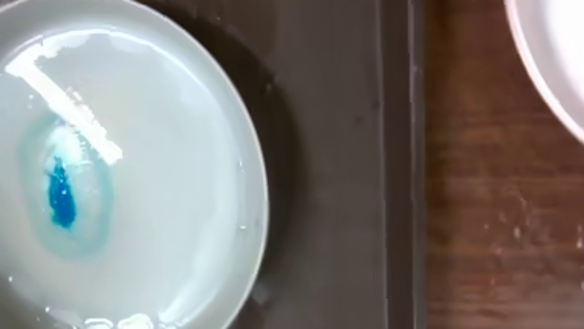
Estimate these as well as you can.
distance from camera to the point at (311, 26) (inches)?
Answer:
8.5
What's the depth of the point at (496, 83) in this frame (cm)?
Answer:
21.2
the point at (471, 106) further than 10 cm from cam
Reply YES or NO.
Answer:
YES
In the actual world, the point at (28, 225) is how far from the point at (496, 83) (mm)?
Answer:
229
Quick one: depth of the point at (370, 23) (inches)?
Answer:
8.4
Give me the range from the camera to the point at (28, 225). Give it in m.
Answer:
0.243
